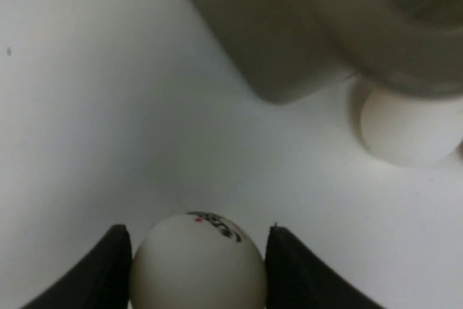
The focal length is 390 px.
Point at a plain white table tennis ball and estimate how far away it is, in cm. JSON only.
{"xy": [199, 265], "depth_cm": 9.8}
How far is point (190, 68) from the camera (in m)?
0.18
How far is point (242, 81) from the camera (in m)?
0.18
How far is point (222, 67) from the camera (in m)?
0.18
